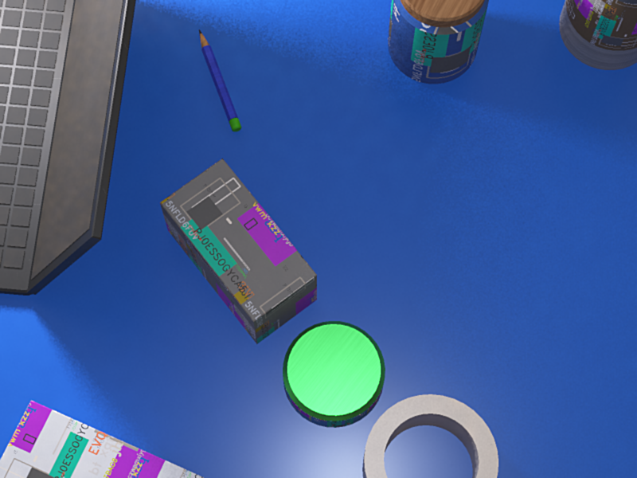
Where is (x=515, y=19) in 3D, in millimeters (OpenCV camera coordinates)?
(182, -202, 1338)

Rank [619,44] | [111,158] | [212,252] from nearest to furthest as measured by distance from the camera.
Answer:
[111,158] → [212,252] → [619,44]

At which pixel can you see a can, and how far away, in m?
(334, 374), 1.194 m

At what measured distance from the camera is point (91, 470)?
114.2cm

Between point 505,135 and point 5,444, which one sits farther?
point 505,135

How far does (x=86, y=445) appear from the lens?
1.148 m

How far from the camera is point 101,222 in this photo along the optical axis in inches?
42.69

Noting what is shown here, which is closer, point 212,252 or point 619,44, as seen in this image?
point 212,252

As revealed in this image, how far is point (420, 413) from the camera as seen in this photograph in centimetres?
117.0

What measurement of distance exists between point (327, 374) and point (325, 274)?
10.4 centimetres

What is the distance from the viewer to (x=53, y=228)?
1.197m

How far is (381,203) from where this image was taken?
4.197ft

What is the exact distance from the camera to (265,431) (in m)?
1.214

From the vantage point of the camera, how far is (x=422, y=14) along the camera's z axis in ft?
3.944

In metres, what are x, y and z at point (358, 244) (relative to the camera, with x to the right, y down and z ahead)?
(0.035, 0.005, 1.267)

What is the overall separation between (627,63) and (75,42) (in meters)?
0.496

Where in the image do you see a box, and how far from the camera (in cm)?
(240, 250), 118.8 cm

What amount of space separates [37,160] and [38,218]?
54 millimetres

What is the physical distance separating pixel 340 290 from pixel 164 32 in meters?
0.295
